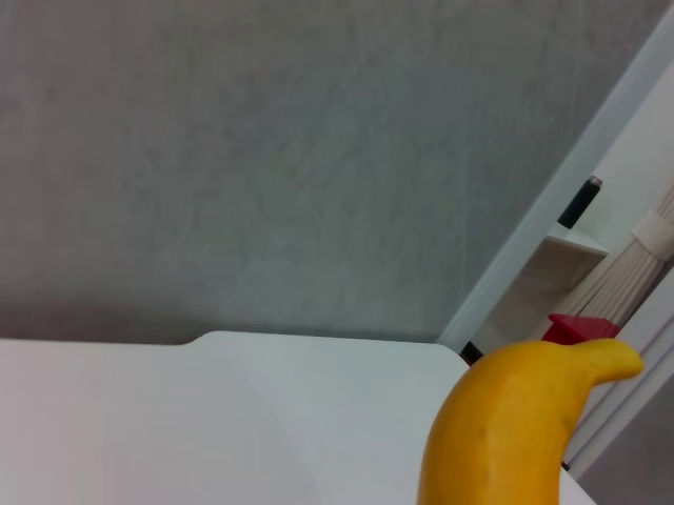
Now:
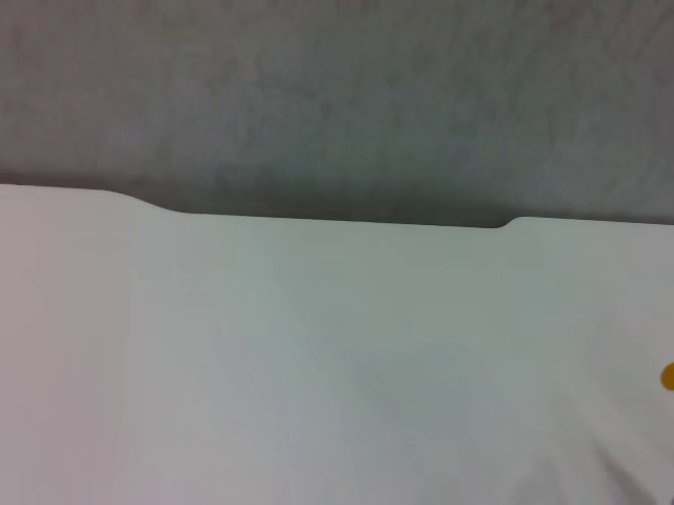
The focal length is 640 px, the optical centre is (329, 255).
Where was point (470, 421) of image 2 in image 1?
out of view
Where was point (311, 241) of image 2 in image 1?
out of view
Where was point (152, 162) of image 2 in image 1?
out of view
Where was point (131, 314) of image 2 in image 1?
out of view
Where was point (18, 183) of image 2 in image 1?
out of view
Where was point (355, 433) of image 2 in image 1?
out of view
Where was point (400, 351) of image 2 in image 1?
out of view
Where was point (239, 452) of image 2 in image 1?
out of view
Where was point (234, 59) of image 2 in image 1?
out of view
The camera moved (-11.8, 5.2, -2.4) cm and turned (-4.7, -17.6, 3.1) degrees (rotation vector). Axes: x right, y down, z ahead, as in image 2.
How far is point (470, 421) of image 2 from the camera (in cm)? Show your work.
In image 1: out of view, so can't triangulate
Depth ≈ 40.7 cm
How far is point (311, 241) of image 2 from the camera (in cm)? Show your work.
In image 1: out of view, so can't triangulate
Depth ≈ 49.9 cm
